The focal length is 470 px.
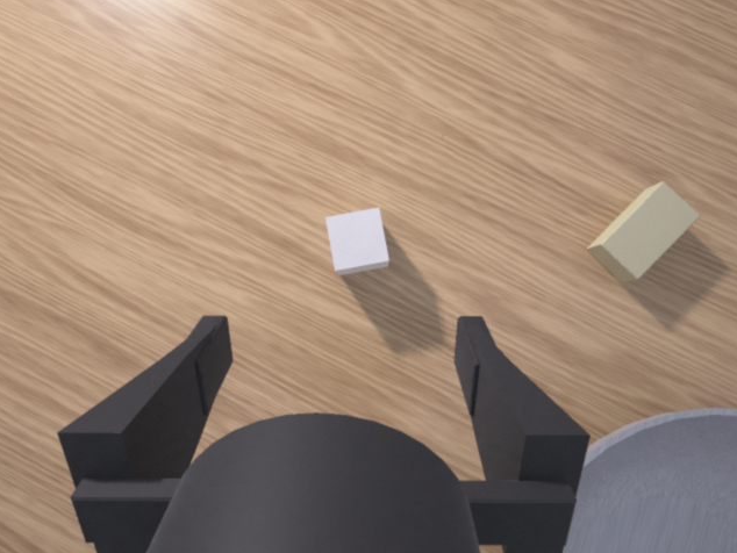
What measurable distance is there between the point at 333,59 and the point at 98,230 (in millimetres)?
176

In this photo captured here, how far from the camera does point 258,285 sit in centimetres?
27.5

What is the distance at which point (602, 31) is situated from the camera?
0.28m

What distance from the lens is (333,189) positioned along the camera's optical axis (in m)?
0.28

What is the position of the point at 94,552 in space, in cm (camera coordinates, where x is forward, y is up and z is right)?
(26.4, -15.7, -15.5)

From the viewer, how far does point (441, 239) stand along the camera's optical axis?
275 millimetres

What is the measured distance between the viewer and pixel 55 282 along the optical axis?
27.8 centimetres

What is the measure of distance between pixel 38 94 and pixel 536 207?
0.31m

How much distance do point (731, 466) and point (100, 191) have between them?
0.39 m

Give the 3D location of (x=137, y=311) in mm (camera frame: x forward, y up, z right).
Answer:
(275, -21, -136)

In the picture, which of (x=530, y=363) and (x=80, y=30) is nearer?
(x=530, y=363)

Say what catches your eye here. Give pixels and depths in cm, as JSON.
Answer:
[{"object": "block", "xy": [357, 241], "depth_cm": 24.6}]

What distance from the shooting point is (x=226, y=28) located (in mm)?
289

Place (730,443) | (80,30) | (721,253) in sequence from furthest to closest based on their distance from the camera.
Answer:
(80,30)
(721,253)
(730,443)

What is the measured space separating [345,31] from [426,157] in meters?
0.09

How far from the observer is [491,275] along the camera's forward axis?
0.893 ft

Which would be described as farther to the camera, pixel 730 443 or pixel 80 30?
pixel 80 30

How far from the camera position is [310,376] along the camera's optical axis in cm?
27.0
